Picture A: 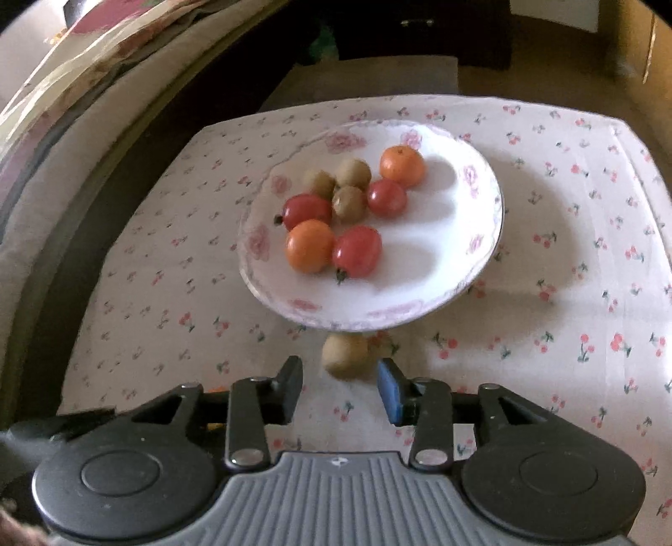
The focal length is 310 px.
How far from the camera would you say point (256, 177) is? Roughly 29.8 centimeters.
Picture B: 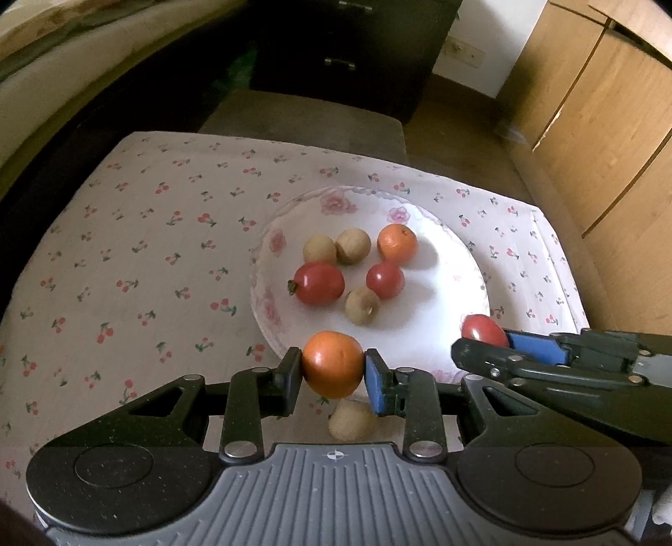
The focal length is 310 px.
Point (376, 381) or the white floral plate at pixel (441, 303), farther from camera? The white floral plate at pixel (441, 303).
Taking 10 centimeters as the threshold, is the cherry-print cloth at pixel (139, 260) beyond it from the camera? Yes.
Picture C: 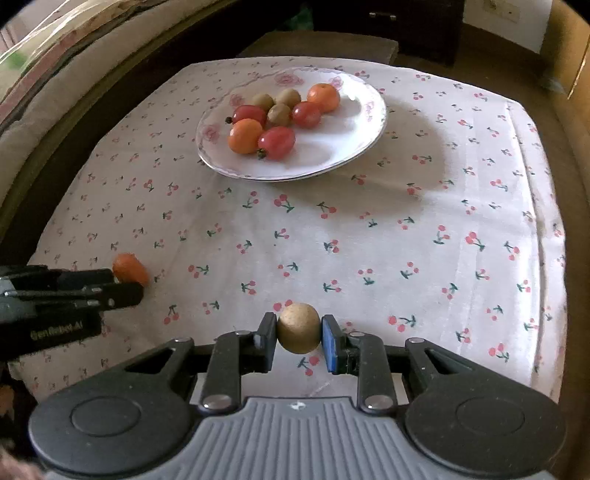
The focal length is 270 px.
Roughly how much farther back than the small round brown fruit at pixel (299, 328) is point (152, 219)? Roughly 11.2 centimeters.
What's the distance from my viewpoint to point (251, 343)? Roughly 10.3 centimeters.
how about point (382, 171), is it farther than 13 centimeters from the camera Yes.
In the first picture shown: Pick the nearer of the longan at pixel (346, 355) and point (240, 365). The longan at pixel (346, 355).
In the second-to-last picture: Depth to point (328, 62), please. Roughly 77.9 centimeters.
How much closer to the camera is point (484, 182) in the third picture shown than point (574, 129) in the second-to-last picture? 47.8 centimeters.
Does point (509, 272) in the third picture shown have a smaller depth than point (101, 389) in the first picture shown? Yes.
